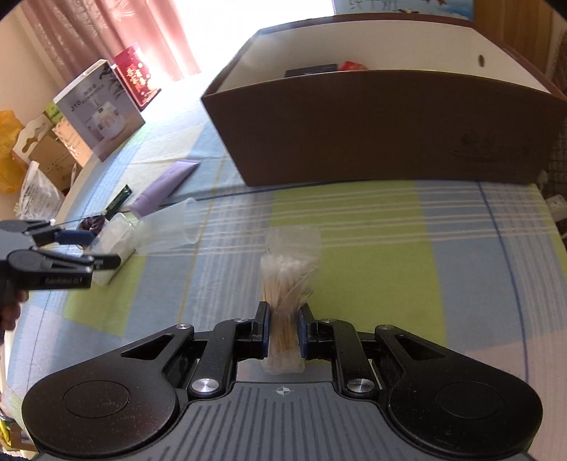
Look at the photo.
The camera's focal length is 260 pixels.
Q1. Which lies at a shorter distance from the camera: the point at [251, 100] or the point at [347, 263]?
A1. the point at [251, 100]

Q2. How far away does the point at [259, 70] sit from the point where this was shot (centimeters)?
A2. 31.3 centimetres

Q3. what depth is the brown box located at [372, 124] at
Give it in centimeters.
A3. 19.2 centimetres

